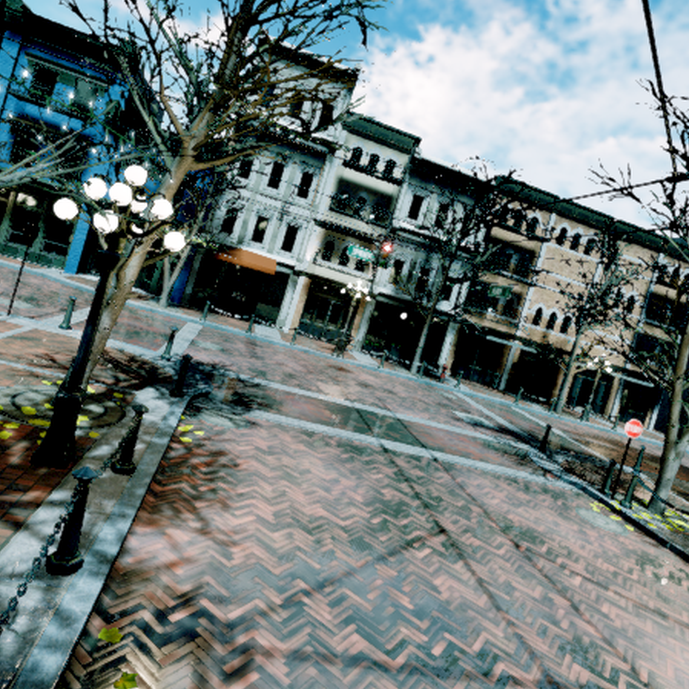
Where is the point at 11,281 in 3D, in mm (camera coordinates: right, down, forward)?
(-12116, -2385, 18045)

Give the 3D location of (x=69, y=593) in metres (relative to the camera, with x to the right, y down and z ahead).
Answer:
(-2.21, 1.97, 4.21)

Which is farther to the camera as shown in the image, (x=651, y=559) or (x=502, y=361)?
(x=502, y=361)

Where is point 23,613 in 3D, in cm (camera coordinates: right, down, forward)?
(-238, 197, 391)

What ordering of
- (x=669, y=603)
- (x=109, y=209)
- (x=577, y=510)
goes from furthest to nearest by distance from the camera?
(x=577, y=510) → (x=669, y=603) → (x=109, y=209)

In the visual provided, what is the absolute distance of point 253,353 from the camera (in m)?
18.1

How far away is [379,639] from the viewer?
5.01 metres

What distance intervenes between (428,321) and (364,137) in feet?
34.7

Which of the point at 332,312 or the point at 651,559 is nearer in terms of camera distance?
the point at 651,559

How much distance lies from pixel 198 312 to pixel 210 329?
369 centimetres

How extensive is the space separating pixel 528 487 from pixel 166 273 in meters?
17.0

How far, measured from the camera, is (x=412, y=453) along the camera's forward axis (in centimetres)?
1145

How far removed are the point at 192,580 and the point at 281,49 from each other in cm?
2570

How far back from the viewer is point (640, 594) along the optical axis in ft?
25.2

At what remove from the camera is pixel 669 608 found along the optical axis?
7525mm

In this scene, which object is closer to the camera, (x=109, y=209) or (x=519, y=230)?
(x=109, y=209)

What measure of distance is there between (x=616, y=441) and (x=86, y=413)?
23.1 meters

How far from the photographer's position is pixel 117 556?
16.3 ft

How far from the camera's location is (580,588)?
7.31m

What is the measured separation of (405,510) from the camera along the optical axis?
822cm

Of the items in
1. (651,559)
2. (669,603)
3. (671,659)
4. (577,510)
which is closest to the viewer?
(671,659)

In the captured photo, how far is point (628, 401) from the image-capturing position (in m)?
31.5

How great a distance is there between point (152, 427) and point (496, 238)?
2431cm
